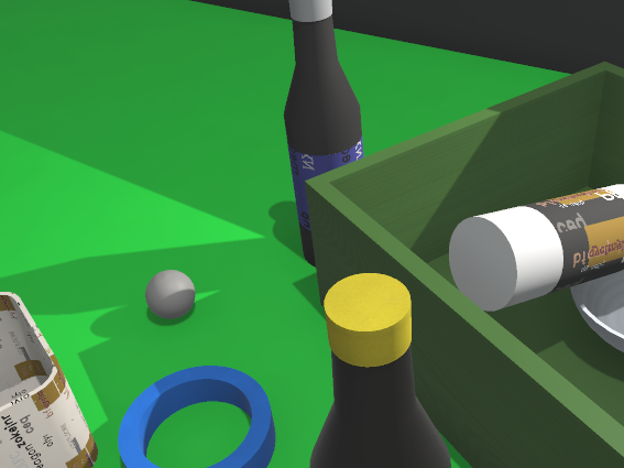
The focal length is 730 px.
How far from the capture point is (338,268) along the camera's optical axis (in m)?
0.530

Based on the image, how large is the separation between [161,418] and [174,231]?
9.12 inches

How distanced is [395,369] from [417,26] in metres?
0.804

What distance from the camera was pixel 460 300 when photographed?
16.03 inches

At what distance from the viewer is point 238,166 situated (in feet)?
2.572

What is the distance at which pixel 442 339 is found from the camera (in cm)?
42.6

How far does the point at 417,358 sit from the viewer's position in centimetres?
46.8

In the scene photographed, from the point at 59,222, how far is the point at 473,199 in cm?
40.7

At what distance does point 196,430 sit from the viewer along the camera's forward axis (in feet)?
1.656

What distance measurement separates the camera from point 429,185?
57.3cm

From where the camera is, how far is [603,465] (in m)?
0.331

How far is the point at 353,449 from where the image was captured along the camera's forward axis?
275 millimetres

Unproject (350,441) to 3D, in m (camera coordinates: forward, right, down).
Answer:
(0.274, 0.015, 0.079)

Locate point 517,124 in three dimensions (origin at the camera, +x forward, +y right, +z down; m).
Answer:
(0.592, 0.168, -0.089)

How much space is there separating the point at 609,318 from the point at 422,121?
356 millimetres

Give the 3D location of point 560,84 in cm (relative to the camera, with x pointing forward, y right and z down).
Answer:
(60.2, 20.6, -12.4)
